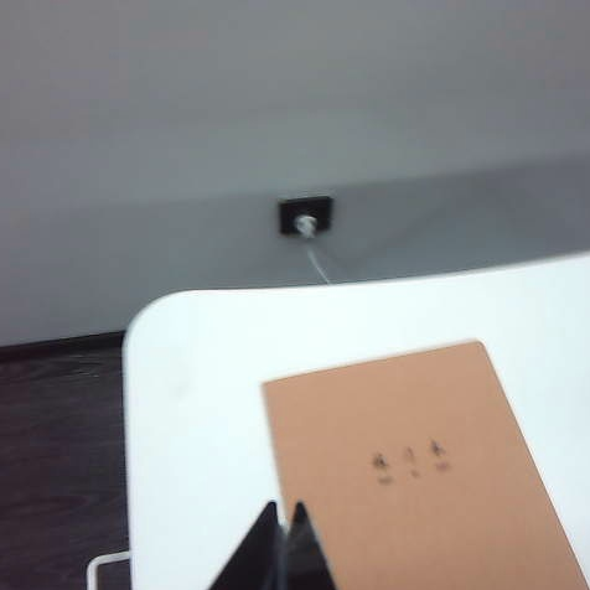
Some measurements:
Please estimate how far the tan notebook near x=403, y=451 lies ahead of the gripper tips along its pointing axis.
9.3 in

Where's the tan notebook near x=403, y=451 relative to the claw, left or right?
right

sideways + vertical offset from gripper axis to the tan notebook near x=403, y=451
right: 2.1 in; down: 8.4 in

